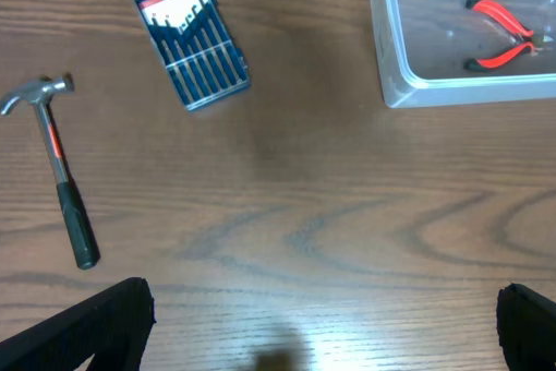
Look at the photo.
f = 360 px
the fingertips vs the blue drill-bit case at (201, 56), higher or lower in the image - lower
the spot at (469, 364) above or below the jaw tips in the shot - below
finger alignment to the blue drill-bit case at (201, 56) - left 123 mm / up 24 mm
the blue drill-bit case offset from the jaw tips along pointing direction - 293 mm
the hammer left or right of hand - left
